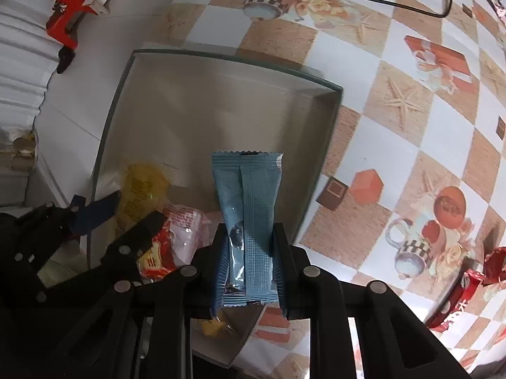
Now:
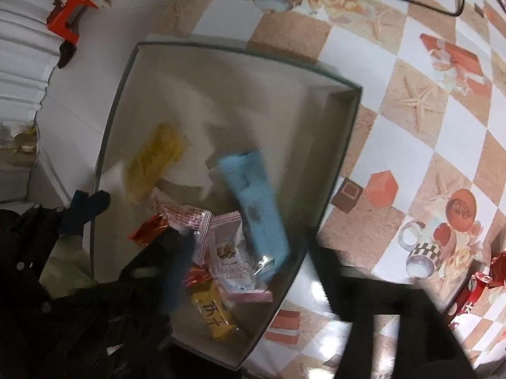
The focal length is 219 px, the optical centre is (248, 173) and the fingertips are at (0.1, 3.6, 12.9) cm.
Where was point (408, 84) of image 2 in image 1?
[392, 85]
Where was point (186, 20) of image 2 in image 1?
[179, 29]
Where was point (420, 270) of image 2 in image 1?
[410, 268]
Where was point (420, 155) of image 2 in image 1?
[405, 153]
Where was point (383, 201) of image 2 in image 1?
[368, 199]
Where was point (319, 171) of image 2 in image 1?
[304, 171]
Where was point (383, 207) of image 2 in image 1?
[368, 205]
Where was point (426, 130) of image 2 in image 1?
[411, 129]
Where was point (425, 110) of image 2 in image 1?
[409, 110]
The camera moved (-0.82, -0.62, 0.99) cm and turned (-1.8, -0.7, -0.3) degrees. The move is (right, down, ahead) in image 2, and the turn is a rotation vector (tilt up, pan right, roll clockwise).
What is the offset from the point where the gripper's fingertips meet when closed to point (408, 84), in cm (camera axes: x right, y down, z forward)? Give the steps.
In image 1: (392, 85)
Lens distortion: too large to triangulate
Depth by eye: about 15.2 cm
Right of the camera: about 15.0 cm
Down from the camera: about -8.4 cm
Offset = (right, down, depth) - fingertips = (15.0, -8.4, 15.2) - (0.1, 3.6, 12.9) = (14.9, -12.0, 2.3) cm
If I closed now, would that point be between the fingertips? no
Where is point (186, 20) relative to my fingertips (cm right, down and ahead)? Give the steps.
In image 1: (179, 29)
Lens distortion: too large to triangulate
Depth by eye: about 19.2 cm
Right of the camera: about -6.9 cm
Down from the camera: about -17.1 cm
Offset = (right, down, depth) - fingertips = (-6.9, -17.1, 19.2) - (0.1, 3.6, 12.9) = (-7.0, -20.7, 6.3) cm
If I closed now, would that point be between the fingertips? no
